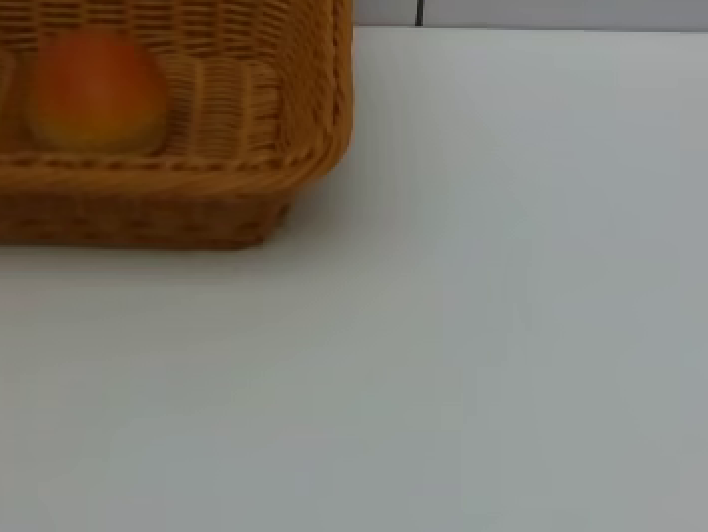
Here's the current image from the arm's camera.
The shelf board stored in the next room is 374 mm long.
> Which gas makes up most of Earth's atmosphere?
Nitrogen makes up most of Earth's atmosphere.
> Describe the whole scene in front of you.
A brown wicker basket stands at the upper left of a smooth white surface, partly cut off by the edges of the view. Inside it is a rounded object that shades from red-orange to yellow and looks like a fruit. The rest of the surface is empty, with a strip of pale grey behind it at the top.
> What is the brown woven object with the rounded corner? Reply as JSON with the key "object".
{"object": "basket"}
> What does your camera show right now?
A brown woven basket holding a round red and yellow object sits on a plain white surface.
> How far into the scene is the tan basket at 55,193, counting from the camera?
0.504 m
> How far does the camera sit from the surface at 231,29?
0.664 m
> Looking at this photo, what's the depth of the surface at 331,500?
0.467 m
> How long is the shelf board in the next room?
The shelf board is 374 mm long.
